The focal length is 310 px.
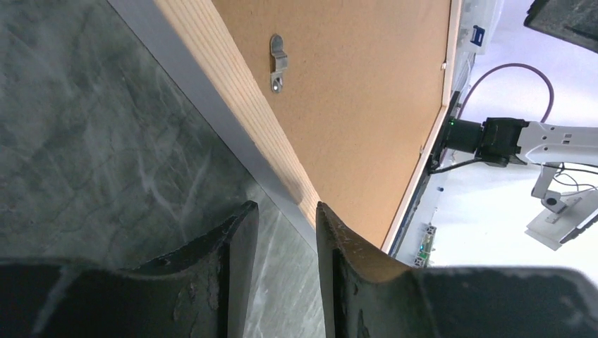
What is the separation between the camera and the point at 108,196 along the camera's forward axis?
9.3cm

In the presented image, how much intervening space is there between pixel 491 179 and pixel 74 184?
1472 millimetres

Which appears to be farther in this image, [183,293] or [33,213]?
[33,213]

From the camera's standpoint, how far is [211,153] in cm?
12.3

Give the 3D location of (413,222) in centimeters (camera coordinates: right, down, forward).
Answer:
(24.5, 10.9, 64.5)

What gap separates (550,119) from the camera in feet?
2.581

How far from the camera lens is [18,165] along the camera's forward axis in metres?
0.073

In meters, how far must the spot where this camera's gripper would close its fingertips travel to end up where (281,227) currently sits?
0.042

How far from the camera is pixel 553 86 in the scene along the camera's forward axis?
726 mm

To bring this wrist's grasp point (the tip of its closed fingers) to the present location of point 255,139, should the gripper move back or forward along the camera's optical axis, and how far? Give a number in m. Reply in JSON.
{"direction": "back", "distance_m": 0.036}

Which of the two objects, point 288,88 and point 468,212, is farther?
point 468,212

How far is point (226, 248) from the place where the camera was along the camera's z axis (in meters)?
0.088

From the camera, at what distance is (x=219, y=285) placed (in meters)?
0.074

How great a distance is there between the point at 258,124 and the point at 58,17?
62 mm

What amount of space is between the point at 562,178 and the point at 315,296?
94.4cm

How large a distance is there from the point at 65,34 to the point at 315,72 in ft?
0.352

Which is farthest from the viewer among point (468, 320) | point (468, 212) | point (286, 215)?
point (468, 212)

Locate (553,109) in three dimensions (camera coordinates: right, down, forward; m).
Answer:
(0.647, -0.156, 0.763)

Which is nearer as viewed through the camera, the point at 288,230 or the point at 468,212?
the point at 288,230

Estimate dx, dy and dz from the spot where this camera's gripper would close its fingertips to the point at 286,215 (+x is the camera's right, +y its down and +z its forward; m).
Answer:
(-0.001, 0.009, 0.032)

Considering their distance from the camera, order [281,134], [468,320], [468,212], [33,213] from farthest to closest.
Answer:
[468,212]
[281,134]
[33,213]
[468,320]

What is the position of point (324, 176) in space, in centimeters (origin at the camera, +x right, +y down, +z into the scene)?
(1.7, 0.3, 19.6)

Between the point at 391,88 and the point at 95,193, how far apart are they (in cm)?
23.7

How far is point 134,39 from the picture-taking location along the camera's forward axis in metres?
0.087

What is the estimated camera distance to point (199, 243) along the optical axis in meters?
0.091

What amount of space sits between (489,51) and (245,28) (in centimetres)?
83.6

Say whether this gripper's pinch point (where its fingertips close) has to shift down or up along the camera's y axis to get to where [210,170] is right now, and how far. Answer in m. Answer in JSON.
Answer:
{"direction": "up", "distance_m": 0.018}
